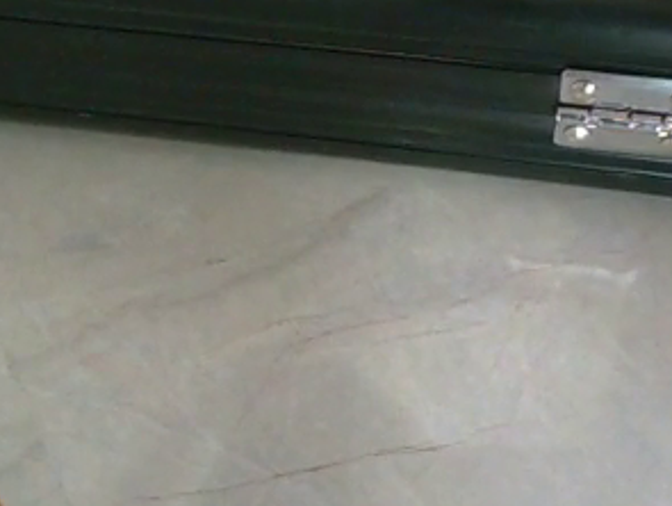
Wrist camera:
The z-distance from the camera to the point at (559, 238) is 21.3 cm.
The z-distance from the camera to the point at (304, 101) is 21.1 cm.
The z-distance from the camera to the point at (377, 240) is 21.9 cm.
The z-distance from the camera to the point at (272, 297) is 21.1 cm.
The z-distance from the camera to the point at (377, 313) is 20.6 cm.
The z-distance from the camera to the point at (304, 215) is 22.5 cm.
